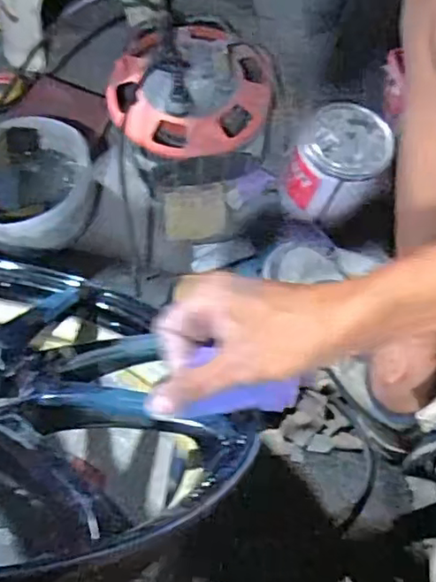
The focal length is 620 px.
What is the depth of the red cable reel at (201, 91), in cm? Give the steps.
Endpoints: (105, 91), (275, 91)
Physical size ≈ 21.1 cm
Size in the image = 275 − 105 = 170 px
Distance from the camera = focal length × physical size / size in the image = 620 × 21.1 / 170 = 77.0 cm
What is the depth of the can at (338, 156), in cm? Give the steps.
Endpoints: (333, 101), (333, 225)
Physical size ≈ 14.8 cm
Size in the image = 225 − 101 = 124 px
Distance from the camera = focal length × physical size / size in the image = 620 × 14.8 / 124 = 74.0 cm
